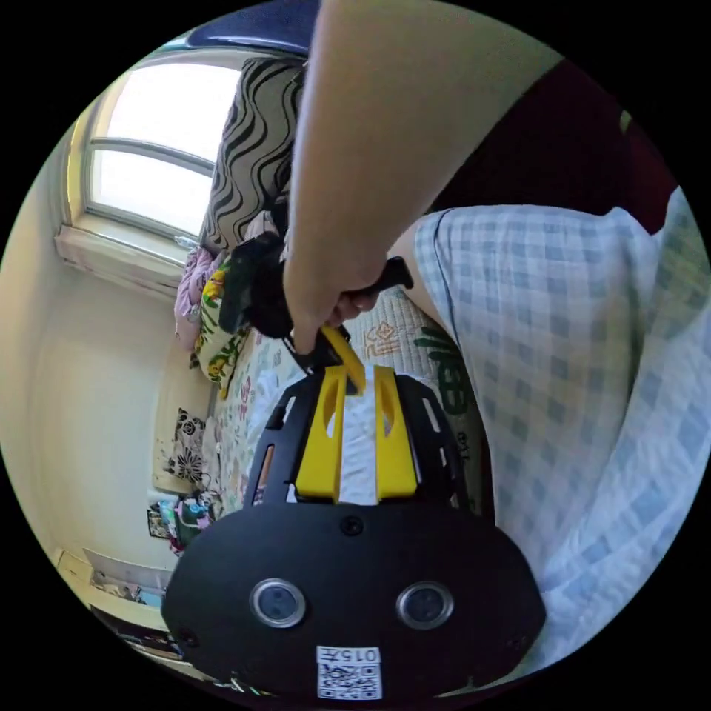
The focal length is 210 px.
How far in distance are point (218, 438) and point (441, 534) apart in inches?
74.86

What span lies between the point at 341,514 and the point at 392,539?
16mm

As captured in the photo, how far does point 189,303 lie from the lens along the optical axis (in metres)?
1.070

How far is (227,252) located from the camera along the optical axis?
3.725 feet

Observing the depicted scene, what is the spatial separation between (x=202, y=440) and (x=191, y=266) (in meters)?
1.540

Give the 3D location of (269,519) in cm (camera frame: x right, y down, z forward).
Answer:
(-2.5, 4.4, 4.5)

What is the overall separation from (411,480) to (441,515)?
18 mm

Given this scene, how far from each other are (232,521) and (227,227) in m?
1.314

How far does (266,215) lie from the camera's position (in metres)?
0.727

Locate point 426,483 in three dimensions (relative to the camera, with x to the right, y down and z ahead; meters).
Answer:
(0.022, 0.041, 0.062)

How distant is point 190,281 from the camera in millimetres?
1052

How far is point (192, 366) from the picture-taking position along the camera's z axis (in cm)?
176.5

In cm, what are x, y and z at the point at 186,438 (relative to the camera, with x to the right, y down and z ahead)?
(-168.0, 72.9, 150.6)

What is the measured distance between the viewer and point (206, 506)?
4.412 ft

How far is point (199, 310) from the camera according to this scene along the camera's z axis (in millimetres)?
1121

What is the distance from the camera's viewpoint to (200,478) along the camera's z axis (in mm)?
1432

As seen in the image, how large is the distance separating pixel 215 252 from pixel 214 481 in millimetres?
1767

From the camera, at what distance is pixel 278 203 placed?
2.370 ft
